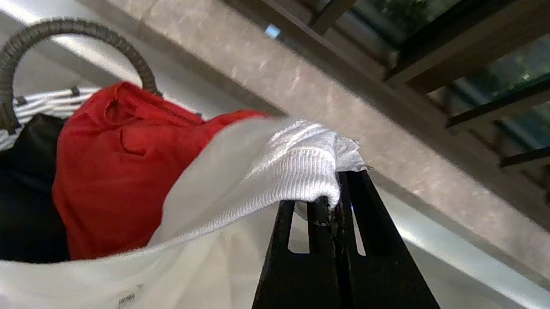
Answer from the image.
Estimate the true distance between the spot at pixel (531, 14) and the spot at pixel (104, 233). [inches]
18.0 in.
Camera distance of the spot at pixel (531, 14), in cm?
35.3 cm.
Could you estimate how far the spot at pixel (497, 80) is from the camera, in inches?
19.9 in.
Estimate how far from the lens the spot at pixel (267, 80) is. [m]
0.485 m.
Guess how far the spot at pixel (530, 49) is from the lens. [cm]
42.5 cm.
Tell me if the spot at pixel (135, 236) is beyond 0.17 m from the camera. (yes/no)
Yes.
